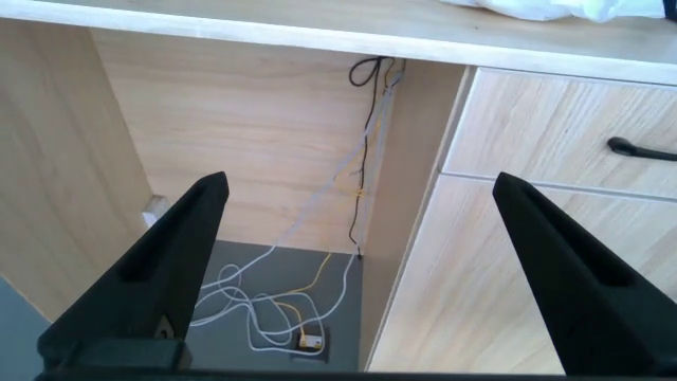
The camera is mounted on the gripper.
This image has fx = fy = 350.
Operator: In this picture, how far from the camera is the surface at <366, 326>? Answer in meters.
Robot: Maybe 0.966 meters.
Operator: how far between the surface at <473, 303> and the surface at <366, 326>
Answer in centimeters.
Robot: I'd say 42.8 centimeters.
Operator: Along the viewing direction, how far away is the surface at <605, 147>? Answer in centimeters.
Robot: That's 38.6 centimeters.
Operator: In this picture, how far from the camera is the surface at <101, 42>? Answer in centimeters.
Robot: Somewhere near 87.0 centimeters.
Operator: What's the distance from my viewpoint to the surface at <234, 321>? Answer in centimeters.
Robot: The camera is 113.5 centimeters from the surface at <234, 321>.
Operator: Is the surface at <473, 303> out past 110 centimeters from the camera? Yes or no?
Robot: no
